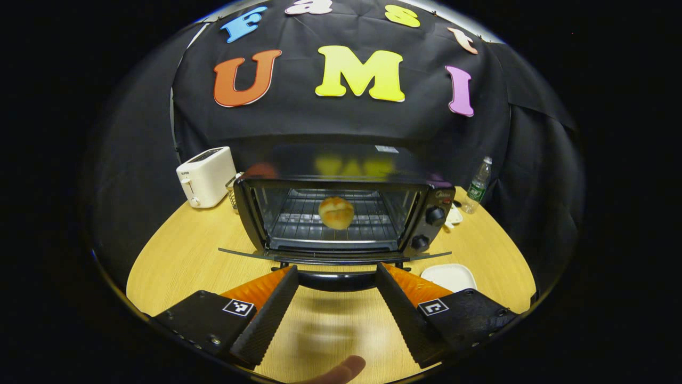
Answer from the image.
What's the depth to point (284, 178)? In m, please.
0.199 m
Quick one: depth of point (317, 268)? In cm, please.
28.3 cm
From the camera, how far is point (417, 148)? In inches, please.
22.8 in
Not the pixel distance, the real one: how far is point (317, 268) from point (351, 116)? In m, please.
0.521 m
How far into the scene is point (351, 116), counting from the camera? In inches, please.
20.5 in
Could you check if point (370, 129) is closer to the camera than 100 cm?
yep
